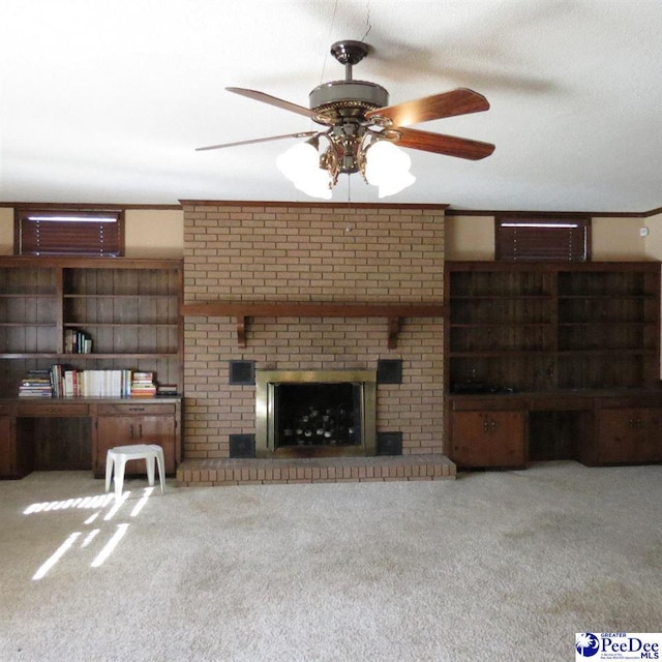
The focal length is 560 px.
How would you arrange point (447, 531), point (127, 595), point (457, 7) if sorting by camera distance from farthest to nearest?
1. point (447, 531)
2. point (127, 595)
3. point (457, 7)

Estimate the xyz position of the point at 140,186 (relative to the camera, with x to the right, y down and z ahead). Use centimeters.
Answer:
(-154, -117, 452)

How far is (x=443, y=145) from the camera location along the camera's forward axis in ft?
7.51

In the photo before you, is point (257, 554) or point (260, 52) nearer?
point (260, 52)

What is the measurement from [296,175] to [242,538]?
2.44m

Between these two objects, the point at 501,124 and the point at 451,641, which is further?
the point at 501,124

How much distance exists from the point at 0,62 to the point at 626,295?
5384 mm

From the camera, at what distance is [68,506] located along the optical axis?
13.7ft

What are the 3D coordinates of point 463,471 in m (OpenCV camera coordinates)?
(1.22, 1.29, 5.13)

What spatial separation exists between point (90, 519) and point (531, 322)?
13.7 feet

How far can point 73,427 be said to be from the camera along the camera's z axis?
520 centimetres

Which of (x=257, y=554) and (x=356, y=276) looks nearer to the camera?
(x=257, y=554)

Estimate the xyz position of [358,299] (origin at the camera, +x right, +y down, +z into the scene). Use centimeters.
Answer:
(25, -29, 516)

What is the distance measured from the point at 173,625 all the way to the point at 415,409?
124 inches

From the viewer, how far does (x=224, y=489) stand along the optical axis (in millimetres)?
4586

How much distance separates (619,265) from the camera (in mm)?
5379

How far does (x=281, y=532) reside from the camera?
144 inches

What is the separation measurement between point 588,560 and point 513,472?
1.86 metres

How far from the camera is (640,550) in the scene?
3.38m

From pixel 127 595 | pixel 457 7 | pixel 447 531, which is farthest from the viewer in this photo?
pixel 447 531

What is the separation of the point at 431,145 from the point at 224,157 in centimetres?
180

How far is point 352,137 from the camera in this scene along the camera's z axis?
208 centimetres

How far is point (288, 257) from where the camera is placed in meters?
5.11
